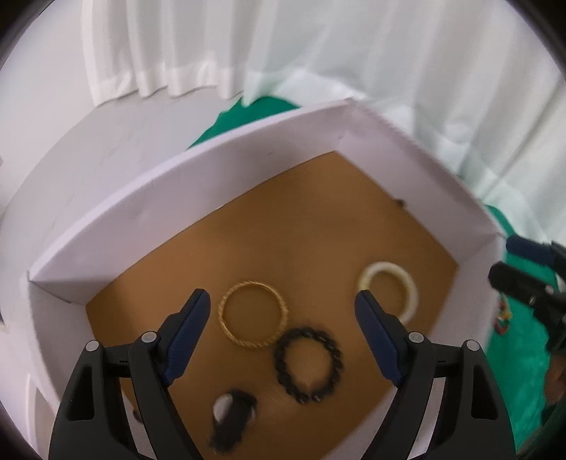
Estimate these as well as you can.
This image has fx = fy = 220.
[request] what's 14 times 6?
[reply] 84
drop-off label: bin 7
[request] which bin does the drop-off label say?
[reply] bin 7
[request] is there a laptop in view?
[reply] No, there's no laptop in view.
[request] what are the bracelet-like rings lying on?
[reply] They're on the brown bottom of an open box with white sides.
[request] Compute the depth of the point at (204, 169) in camera coordinates. Answer in inches. Roughly is fine.
[reply] 8 inches
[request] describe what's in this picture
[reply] Dark gripper fingers reach over an open white-sided box with a brown bottom, which holds a gold-toned ring, a white ring, a black beaded ring and a dark object, with white curtains behind.
